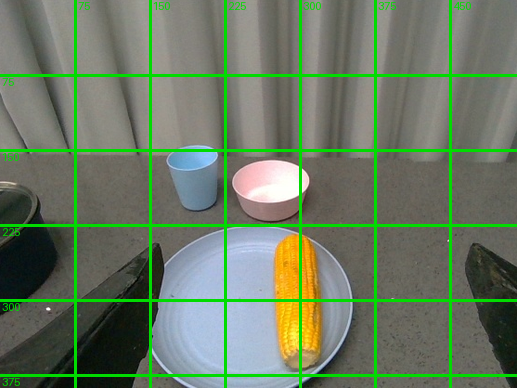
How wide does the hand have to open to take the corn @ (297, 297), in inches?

1.9

